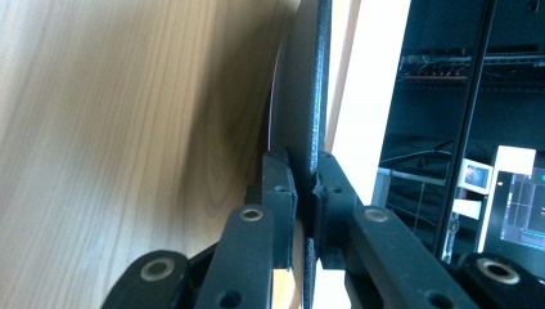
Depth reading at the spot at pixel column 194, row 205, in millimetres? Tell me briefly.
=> About 166 mm from the camera.
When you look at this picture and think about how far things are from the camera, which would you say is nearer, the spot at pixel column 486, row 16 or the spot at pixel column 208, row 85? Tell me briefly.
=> The spot at pixel column 208, row 85, it seems.
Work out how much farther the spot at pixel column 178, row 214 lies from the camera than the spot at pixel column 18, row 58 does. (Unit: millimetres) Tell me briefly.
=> Approximately 61 mm.
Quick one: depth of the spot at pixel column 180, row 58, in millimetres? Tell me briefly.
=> Around 144 mm.
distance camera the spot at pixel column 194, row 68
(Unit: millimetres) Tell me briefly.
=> Approximately 151 mm.
